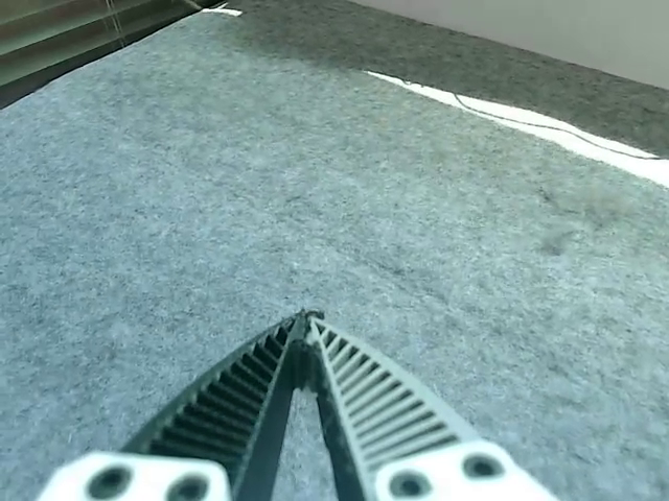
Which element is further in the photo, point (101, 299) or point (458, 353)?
point (101, 299)

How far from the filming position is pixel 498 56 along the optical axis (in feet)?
1.413

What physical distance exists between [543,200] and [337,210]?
0.439 ft

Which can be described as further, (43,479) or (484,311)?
(484,311)

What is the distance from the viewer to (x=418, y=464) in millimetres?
76

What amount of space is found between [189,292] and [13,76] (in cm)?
31.2

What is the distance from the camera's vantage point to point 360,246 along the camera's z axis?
28.4 centimetres

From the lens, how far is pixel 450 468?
0.075 metres

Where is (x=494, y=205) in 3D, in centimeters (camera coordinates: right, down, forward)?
(10.4, -2.9, 30.6)

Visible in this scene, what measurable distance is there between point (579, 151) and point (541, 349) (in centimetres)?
17.3

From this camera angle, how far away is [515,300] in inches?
10.10

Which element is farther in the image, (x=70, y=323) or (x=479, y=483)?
(x=70, y=323)

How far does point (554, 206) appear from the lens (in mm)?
304

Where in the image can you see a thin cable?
[524,123]

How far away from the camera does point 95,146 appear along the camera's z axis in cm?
35.2

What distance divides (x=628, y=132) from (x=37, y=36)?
510 mm

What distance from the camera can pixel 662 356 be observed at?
0.233 metres

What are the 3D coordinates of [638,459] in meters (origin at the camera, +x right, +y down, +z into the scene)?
(0.131, 0.090, 0.202)
